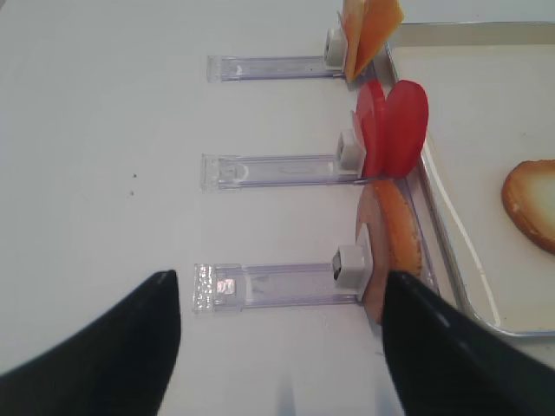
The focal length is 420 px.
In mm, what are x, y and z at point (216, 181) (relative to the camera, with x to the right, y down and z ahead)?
(-58, -6, 399)

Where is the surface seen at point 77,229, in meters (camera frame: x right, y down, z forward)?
(-0.177, 0.036, 0.376)

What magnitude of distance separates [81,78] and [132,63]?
59 mm

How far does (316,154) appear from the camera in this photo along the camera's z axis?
414 millimetres

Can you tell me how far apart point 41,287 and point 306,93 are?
12.38 inches

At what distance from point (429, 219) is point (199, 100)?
0.883ft

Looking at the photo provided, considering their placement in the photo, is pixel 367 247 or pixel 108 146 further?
pixel 108 146

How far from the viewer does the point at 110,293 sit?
341mm

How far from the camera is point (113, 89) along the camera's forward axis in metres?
0.482

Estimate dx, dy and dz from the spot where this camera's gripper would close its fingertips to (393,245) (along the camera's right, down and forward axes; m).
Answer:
(0.066, 0.006, 0.128)

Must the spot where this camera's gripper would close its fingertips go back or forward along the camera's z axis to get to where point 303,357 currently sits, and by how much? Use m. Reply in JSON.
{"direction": "forward", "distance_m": 0.182}

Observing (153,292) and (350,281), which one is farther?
(350,281)

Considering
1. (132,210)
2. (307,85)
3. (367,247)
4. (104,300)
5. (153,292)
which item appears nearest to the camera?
(153,292)

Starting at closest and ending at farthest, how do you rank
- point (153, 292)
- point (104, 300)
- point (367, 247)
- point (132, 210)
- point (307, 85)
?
1. point (153, 292)
2. point (367, 247)
3. point (104, 300)
4. point (132, 210)
5. point (307, 85)

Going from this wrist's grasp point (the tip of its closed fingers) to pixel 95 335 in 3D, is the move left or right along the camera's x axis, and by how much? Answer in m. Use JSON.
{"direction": "left", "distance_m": 0.036}

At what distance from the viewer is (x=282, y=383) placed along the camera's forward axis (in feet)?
0.965

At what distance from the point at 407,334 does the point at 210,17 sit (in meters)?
0.540

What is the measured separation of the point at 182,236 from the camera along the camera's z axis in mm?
367

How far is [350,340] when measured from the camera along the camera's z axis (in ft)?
1.010

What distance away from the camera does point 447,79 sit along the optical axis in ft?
1.543

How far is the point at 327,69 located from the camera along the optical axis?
0.486m

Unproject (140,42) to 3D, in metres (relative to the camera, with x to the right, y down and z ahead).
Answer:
(-0.171, -0.182, 0.533)

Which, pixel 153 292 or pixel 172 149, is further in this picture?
pixel 172 149

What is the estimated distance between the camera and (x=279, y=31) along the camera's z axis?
54.0cm

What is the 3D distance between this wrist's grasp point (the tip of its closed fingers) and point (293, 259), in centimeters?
22.9

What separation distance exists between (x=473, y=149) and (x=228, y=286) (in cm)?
26.1

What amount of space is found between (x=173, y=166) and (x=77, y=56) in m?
0.225
